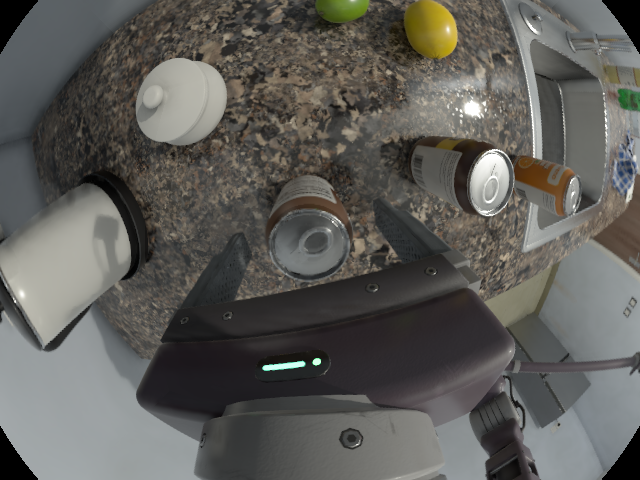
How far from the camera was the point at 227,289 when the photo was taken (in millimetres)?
132

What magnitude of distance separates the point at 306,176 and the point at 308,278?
10.6 cm

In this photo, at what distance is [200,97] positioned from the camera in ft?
0.45

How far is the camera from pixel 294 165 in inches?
9.19

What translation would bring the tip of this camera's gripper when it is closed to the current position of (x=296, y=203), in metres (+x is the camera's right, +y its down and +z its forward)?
(-0.007, -0.014, -0.041)

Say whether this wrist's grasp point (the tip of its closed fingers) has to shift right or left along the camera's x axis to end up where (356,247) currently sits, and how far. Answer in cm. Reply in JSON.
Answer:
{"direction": "right", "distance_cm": 5.5}

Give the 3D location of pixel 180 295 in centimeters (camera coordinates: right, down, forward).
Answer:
(-22.6, 9.0, 30.5)

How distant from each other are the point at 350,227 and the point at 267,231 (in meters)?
0.06

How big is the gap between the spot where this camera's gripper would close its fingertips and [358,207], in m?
0.10

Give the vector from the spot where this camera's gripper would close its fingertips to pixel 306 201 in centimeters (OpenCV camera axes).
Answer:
(0.0, -1.5, -4.1)

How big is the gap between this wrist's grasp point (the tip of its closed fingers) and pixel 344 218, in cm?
4.3

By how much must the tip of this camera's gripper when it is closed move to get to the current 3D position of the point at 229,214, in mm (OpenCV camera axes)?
(-100, -21, 68)

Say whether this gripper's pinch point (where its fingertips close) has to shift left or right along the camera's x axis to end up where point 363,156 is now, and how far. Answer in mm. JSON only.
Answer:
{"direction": "right", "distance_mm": 57}

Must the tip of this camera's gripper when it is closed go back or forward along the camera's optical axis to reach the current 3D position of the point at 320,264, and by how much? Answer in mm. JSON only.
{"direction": "back", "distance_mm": 27}

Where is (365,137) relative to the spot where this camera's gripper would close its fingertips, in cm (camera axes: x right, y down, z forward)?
(5.9, -10.2, 3.8)

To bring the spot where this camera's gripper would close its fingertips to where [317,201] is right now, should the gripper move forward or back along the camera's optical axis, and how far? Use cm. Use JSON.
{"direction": "back", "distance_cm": 4.0}

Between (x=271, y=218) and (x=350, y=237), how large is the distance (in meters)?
0.06

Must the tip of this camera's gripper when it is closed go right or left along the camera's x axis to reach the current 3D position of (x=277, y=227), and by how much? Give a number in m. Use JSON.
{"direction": "left", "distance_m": 0.020}

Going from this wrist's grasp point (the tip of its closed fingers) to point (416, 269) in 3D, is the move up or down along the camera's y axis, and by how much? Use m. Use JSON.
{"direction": "down", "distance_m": 0.020}

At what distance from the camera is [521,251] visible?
0.31 m
